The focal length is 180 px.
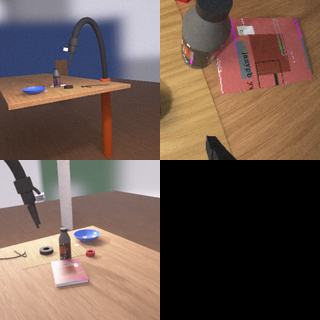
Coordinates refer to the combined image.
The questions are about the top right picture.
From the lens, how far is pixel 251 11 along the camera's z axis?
0.32 m

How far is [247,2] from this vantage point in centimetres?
31.7

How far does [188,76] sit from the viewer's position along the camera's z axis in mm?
258

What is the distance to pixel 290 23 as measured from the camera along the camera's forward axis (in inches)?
12.82
